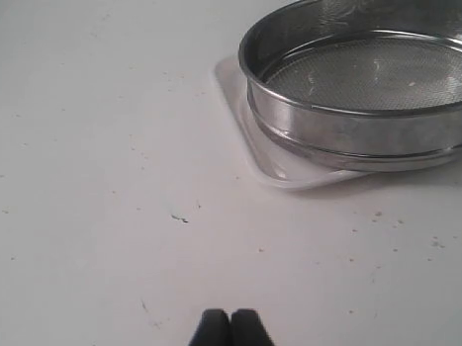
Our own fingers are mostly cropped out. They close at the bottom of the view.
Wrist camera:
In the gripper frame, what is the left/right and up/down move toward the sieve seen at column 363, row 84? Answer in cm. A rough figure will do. 12 centimeters right, 3 centimeters up
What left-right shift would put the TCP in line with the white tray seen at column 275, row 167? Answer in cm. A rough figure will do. 4 centimeters right
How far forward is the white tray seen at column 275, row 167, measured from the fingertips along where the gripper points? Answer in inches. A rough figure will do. 10 inches
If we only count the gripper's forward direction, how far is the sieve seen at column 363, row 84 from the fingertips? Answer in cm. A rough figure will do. 32 centimeters
